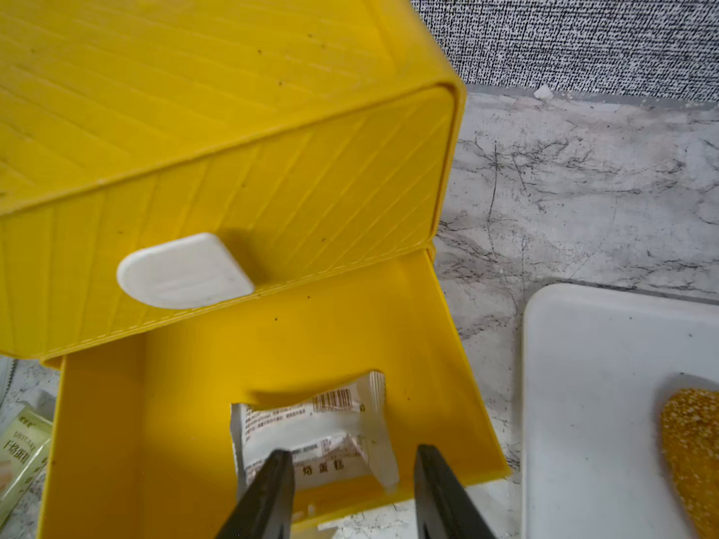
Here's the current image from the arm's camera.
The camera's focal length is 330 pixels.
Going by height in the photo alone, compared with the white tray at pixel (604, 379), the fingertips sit lower.
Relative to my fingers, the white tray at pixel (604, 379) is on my right.
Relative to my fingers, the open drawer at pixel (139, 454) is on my left.
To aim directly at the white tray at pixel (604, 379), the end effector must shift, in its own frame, down.
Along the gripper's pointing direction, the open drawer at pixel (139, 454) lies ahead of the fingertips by 6 centimeters.
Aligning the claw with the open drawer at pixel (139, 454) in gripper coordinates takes 12 centimeters to the left and 8 centimeters down.
